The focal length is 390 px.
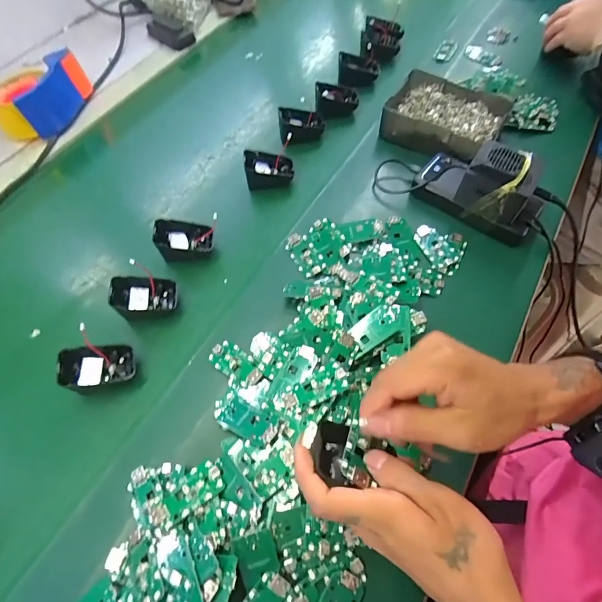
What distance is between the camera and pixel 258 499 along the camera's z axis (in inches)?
11.89

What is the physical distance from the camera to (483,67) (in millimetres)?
708

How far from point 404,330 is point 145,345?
28.4 centimetres

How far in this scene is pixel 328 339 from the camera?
0.389 metres

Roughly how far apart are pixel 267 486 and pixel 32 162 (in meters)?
0.628

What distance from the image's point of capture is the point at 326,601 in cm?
28.4

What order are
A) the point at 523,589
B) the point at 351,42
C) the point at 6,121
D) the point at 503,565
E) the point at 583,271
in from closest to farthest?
1. the point at 503,565
2. the point at 523,589
3. the point at 6,121
4. the point at 583,271
5. the point at 351,42

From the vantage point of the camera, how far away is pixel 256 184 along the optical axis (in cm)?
54.4

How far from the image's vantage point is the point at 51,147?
641 millimetres

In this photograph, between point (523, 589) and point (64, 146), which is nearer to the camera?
point (523, 589)

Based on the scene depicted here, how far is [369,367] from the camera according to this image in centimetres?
38.2

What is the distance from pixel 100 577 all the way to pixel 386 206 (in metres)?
0.515

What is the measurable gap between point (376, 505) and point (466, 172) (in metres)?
0.394

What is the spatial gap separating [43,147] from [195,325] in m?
0.433

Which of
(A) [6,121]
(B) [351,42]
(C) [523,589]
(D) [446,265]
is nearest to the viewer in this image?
(C) [523,589]

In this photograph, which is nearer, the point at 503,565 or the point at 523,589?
the point at 503,565

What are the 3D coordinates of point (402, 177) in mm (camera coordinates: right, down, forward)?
(142, -171, 562)

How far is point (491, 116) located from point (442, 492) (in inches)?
21.91

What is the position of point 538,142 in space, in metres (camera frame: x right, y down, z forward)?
(0.369, -0.242, 0.622)

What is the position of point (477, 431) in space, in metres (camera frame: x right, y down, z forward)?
(0.110, 0.082, 0.232)

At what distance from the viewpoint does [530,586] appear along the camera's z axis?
32.4cm

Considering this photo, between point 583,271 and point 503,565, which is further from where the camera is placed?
point 583,271

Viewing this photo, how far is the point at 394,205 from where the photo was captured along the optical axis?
0.535m
